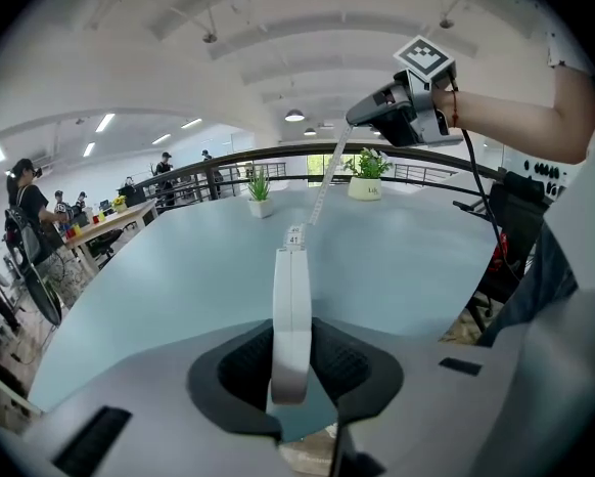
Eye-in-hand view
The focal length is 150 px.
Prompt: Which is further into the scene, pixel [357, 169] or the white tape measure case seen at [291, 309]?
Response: pixel [357, 169]

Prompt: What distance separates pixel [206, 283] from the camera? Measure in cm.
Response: 18.5

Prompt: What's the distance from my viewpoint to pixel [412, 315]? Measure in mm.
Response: 127

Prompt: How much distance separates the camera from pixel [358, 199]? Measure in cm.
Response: 54.1

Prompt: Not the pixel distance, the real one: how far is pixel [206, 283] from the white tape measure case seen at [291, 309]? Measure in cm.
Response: 15.8

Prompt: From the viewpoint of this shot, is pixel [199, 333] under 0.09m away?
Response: No

